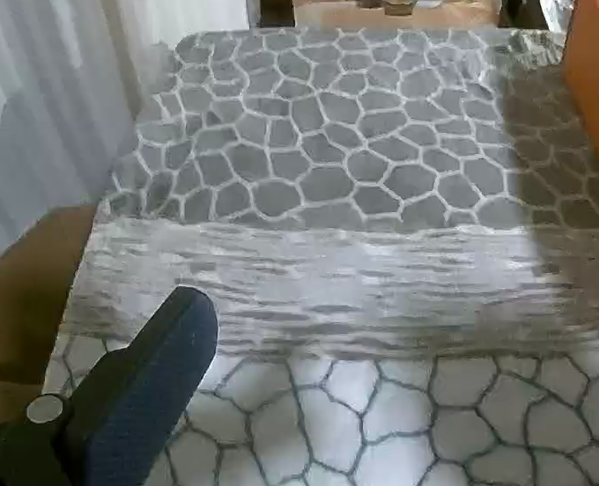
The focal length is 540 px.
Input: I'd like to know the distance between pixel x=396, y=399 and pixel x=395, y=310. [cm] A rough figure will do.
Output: 5 cm
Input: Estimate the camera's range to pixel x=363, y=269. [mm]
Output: 315 mm
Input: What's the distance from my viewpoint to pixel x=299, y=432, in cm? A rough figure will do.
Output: 26 cm
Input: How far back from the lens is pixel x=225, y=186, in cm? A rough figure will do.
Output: 37 cm
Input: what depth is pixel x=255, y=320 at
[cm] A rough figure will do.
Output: 30 cm
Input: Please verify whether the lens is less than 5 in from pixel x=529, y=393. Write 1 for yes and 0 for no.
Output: 0
